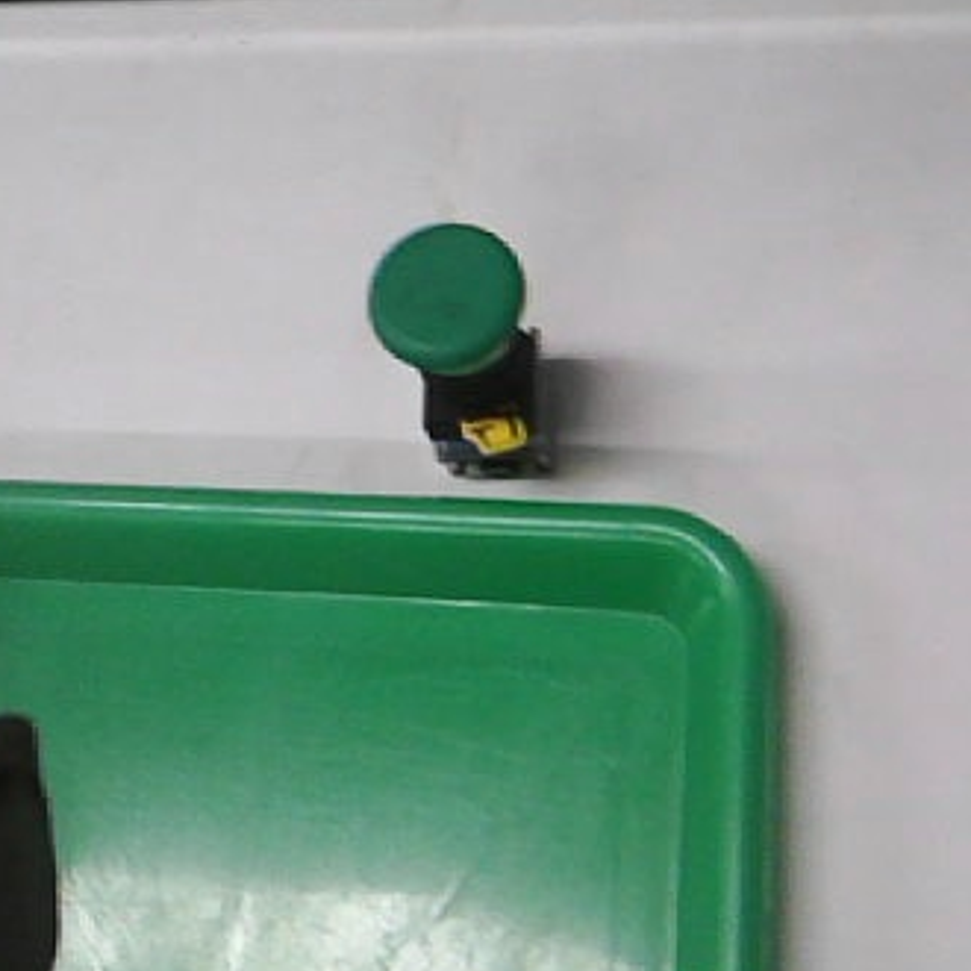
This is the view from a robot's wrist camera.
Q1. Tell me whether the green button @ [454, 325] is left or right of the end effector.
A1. left

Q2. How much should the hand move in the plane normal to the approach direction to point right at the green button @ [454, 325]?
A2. 1.9 centimetres left / 2.9 centimetres down

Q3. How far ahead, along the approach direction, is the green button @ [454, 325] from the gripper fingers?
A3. around 22.4 centimetres

